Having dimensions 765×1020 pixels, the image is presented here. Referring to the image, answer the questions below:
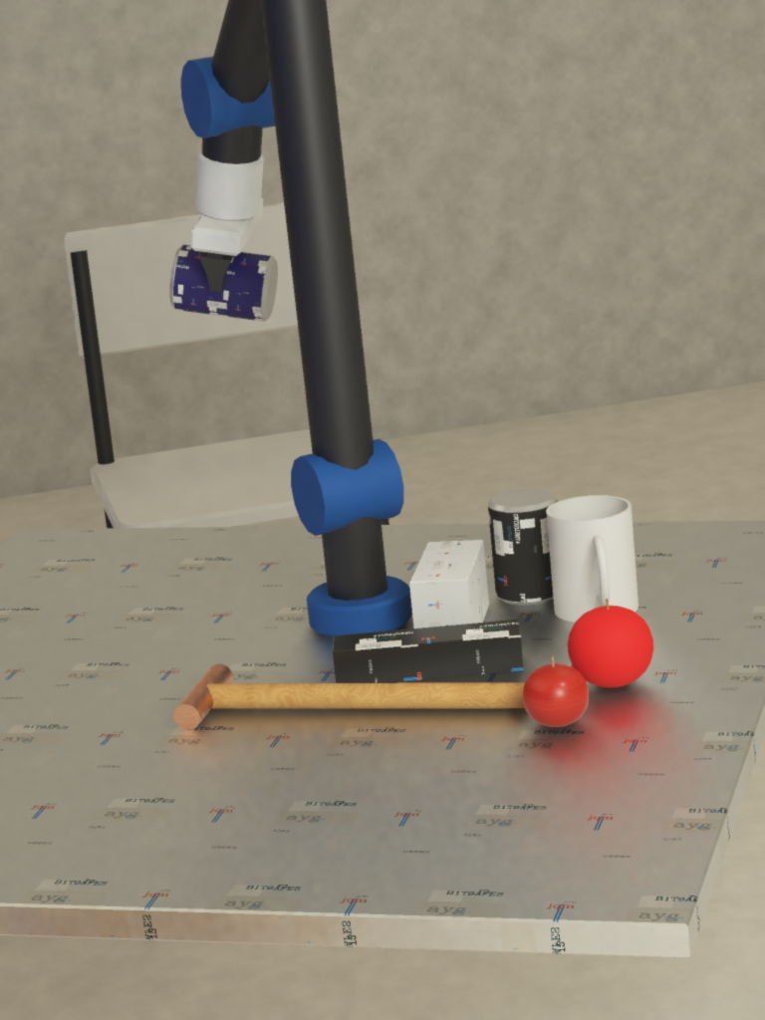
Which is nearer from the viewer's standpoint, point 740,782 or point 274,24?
point 740,782

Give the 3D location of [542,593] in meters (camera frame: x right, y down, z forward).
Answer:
(0.170, 0.089, 2.812)

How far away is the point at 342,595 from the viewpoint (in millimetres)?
2783

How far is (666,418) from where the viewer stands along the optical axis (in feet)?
19.928

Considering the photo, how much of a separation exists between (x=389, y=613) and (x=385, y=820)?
0.491 m

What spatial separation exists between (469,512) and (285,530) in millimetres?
2375

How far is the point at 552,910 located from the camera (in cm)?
210.4

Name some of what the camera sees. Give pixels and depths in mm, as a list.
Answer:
- can (237, 293): 2936 mm

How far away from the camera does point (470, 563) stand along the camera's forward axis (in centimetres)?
273.6

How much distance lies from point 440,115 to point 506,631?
137.21 inches

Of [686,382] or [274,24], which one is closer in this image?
[274,24]

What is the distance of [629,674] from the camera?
2.533 m

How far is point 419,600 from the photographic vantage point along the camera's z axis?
8.862ft

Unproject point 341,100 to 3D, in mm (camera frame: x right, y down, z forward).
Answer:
(-92, -917, 5906)

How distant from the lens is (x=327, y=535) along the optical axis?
109.09 inches

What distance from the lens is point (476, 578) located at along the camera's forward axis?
2748 millimetres

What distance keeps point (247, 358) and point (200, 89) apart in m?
3.181
